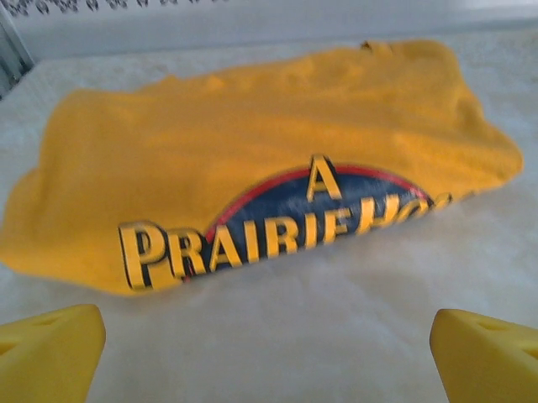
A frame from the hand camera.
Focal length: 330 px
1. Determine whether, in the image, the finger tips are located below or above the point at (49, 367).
above
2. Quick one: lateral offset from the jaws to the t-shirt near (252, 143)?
left 0.7cm
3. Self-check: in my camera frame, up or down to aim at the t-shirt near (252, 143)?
up
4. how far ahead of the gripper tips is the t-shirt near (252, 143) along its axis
approximately 10.4cm
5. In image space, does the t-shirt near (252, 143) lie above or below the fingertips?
above
